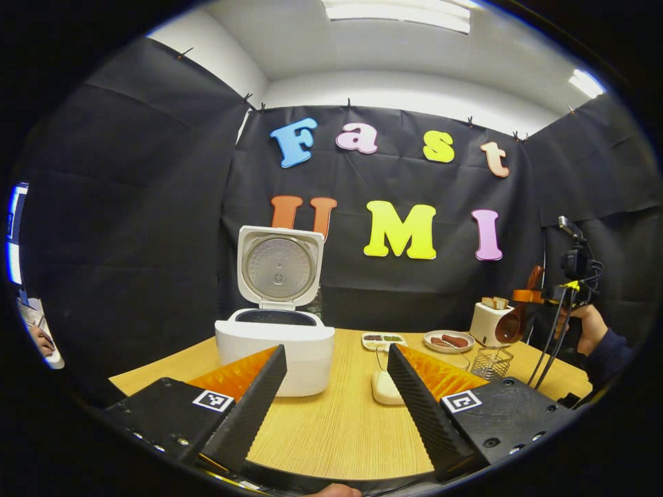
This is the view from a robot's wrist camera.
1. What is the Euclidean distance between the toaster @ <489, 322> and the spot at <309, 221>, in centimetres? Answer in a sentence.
My estimate is 87.0 centimeters.
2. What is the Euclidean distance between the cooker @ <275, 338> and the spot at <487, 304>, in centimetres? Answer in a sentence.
My estimate is 72.6 centimeters.
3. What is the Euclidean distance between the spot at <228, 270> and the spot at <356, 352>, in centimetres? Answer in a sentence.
My estimate is 70.8 centimeters.
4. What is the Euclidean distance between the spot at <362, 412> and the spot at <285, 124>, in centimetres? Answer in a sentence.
My estimate is 139.6 centimeters.
